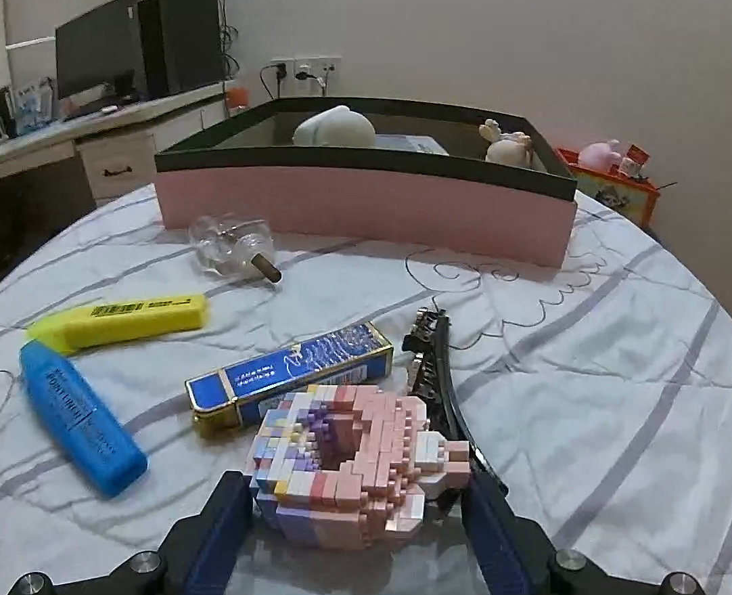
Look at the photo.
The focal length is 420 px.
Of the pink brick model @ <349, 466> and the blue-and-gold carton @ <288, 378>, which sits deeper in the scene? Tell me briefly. Farther: the blue-and-gold carton
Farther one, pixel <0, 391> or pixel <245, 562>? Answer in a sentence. I'd go with pixel <0, 391>.
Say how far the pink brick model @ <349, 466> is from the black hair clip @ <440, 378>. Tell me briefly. Around 6.0 centimeters.
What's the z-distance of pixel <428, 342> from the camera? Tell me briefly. 16.4 centimeters, roughly.
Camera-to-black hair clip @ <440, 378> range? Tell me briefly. Roughly 14.9 centimeters.
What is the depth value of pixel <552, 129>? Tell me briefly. Depth: 120.1 centimeters.
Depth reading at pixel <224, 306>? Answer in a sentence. It's about 19.7 centimeters away.
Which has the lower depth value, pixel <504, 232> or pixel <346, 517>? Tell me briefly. Going with pixel <346, 517>.
